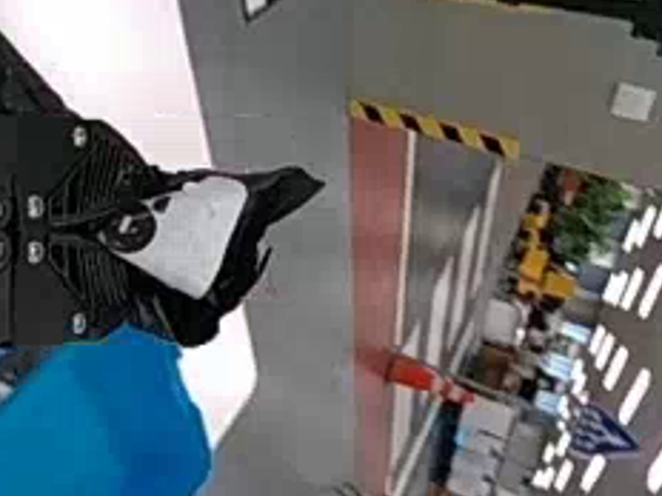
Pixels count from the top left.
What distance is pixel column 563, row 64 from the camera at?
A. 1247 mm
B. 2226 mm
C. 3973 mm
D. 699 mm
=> B.
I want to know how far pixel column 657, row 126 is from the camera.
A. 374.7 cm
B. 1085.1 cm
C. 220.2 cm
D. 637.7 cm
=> C.
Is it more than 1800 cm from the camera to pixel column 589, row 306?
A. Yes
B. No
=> B.
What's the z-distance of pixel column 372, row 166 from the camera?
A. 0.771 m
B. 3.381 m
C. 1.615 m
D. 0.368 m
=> B.
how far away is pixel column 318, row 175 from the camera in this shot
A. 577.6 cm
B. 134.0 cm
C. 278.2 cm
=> C.
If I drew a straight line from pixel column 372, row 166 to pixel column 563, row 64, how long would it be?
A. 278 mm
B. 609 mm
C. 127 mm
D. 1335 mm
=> D.
